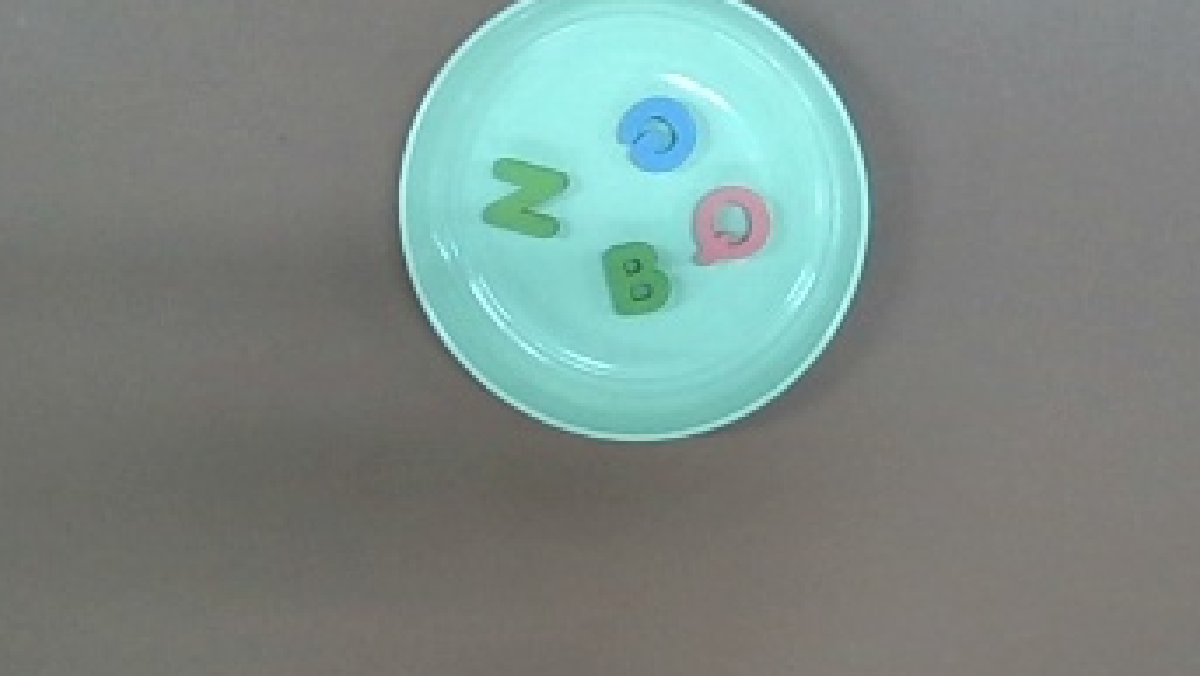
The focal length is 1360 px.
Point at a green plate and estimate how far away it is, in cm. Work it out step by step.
Pixel: (631, 173)
Edge pixels: (400, 208), (865, 208)
Apparent size = 865 - 400 = 465 px
Actual size ≈ 19.7 cm
Depth = focal length × actual size / apparent size = 1360 × 19.7 / 465 = 57.6 cm
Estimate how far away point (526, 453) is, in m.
0.62
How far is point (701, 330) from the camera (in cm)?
60.2
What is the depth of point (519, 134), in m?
0.59
